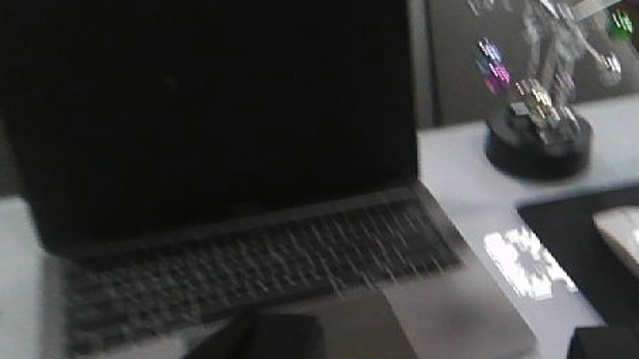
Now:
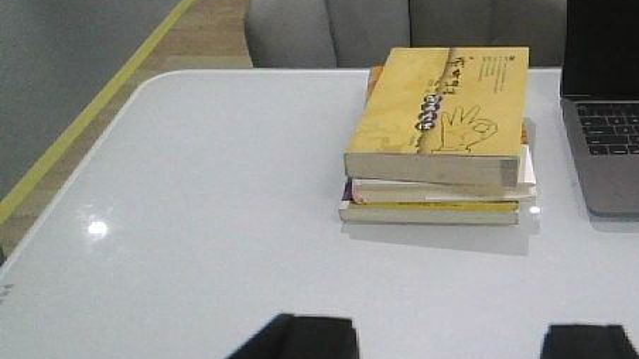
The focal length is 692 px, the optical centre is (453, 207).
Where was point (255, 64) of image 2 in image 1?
out of view
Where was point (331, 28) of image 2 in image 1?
out of view
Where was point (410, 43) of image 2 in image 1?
out of view
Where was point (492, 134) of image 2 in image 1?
out of view
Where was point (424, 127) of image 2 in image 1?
out of view
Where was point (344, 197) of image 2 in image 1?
out of view
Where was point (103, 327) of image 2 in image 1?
out of view
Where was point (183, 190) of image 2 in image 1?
out of view
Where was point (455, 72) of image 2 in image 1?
out of view
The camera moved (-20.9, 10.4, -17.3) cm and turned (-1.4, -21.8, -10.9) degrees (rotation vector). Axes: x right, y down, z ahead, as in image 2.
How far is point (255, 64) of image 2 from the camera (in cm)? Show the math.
Match in image 1: out of view, so can't triangulate
Depth by eye ≈ 97.1 cm
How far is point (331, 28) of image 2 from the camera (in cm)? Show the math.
Match in image 1: out of view, so can't triangulate
Depth by eye ≈ 105.2 cm
